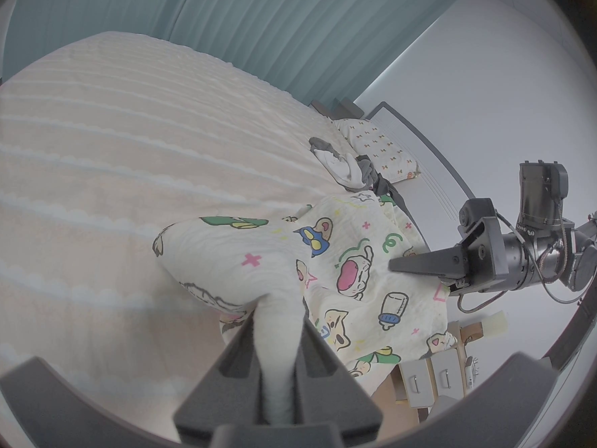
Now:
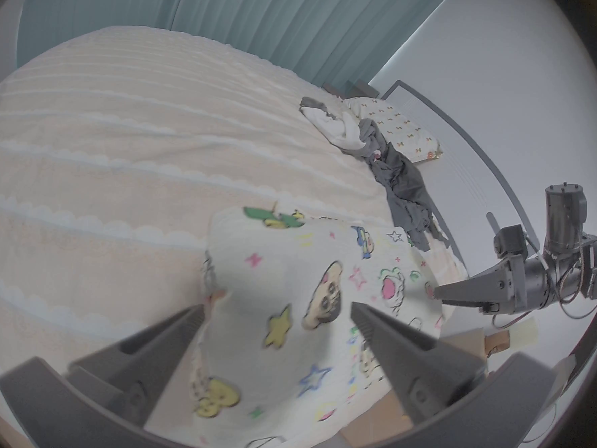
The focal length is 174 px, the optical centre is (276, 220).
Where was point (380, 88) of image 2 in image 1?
[364, 108]
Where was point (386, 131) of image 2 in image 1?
[372, 155]
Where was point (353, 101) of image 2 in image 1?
[342, 123]
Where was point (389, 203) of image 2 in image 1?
hidden
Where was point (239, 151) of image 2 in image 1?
[294, 213]
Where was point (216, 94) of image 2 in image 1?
[254, 145]
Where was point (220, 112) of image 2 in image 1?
[266, 169]
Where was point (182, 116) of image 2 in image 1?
[244, 179]
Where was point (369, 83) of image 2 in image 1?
[355, 102]
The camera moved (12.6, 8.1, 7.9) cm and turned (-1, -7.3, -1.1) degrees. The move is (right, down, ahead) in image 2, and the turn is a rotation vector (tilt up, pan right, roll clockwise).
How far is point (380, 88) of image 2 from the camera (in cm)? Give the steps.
Match in image 1: (364, 108)
Lens distortion: too large to triangulate
Depth ≈ 116.7 cm
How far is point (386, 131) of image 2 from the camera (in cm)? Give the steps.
Match in image 1: (372, 155)
Lens distortion: too large to triangulate
Depth ≈ 82.7 cm
